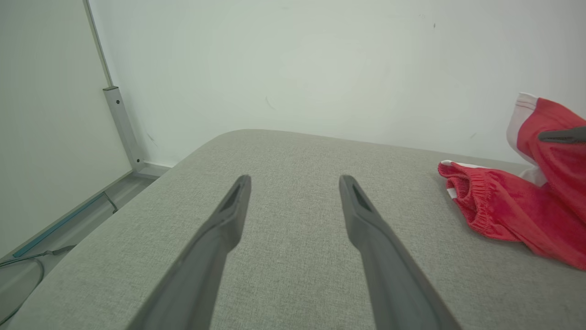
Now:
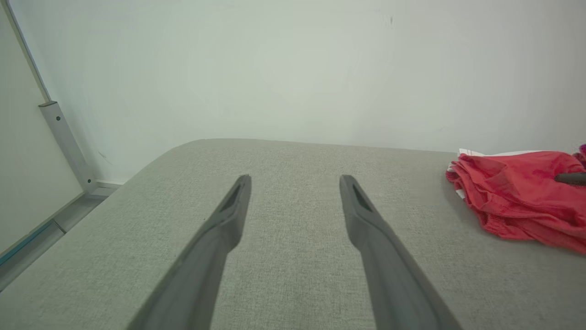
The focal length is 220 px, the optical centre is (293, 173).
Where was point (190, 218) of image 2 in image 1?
hidden
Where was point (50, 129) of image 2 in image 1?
[110, 111]
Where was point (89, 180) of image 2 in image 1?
[137, 160]
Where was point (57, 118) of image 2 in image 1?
[117, 102]
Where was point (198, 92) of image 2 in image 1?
[242, 85]
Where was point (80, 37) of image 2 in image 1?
[143, 30]
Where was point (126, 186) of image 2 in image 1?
[184, 163]
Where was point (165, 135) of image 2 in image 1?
[209, 124]
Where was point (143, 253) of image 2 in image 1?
[206, 217]
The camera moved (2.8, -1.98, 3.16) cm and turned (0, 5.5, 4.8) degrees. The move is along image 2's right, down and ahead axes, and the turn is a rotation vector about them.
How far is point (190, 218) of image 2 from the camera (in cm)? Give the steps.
Same point in image 1: hidden, so can't triangulate
Depth: about 25.3 cm
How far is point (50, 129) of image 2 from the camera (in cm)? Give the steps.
Same point in image 1: (110, 111)
Lens distortion: too large to triangulate
Depth: about 55.1 cm
